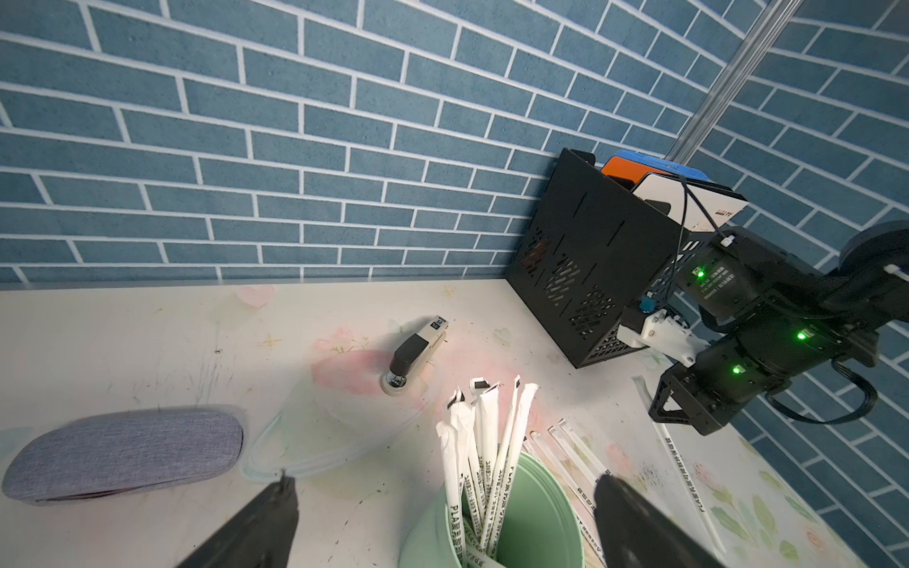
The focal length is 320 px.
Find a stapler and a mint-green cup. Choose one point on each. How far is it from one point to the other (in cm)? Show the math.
Stapler: at (414, 351), depth: about 42.7 cm
Mint-green cup: at (541, 533), depth: about 24.2 cm
Difference in the image plane: about 15.3 cm
Depth difference = 42.7 - 24.2 = 18.5 cm
Total distance = sqrt(difference in the image plane^2 + depth difference^2) = sqrt(15.3^2 + 18.5^2) = 24.0 cm
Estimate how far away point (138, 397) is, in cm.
34.5
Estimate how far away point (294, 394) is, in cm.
39.7
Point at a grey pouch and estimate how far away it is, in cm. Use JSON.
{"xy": [134, 452], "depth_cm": 29.0}
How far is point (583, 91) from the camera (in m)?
0.52
